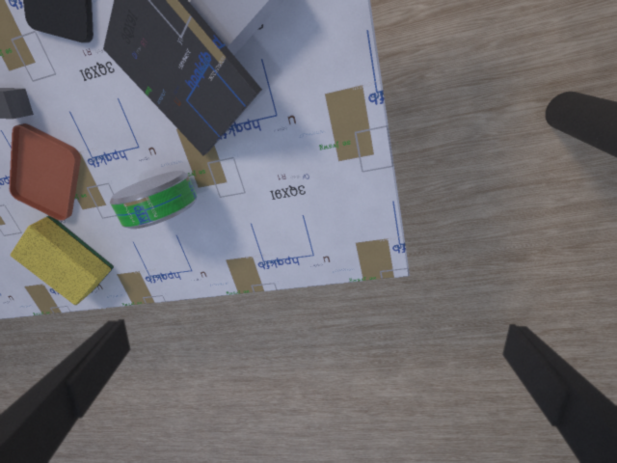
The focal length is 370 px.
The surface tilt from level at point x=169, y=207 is 49 deg.
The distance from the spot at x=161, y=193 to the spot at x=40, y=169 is 0.214 metres.
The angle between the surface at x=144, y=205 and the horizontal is 20 deg.
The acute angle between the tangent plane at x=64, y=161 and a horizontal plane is 0 deg.
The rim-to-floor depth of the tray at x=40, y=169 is 0.009 metres.
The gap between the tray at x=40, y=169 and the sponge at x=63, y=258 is 0.006 metres.
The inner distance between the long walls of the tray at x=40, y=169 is 0.076 metres.
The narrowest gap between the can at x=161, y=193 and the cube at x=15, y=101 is 0.140 metres.
